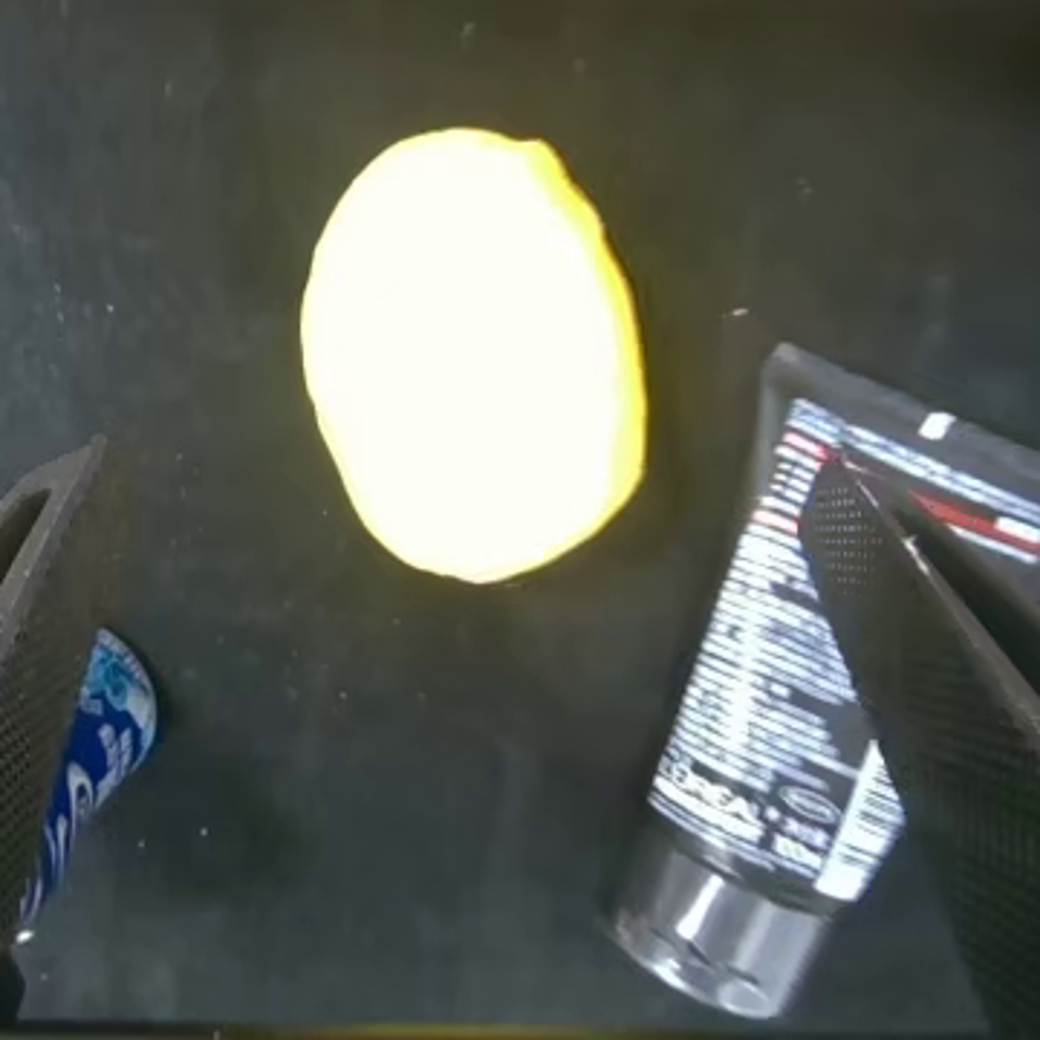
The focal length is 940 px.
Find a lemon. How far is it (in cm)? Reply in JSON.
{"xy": [472, 348], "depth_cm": 15.0}
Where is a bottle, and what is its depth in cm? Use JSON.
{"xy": [96, 752], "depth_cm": 20.7}
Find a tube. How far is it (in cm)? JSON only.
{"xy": [833, 720], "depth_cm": 18.3}
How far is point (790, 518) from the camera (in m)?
0.19
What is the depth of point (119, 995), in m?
0.27
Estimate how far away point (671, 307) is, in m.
0.19
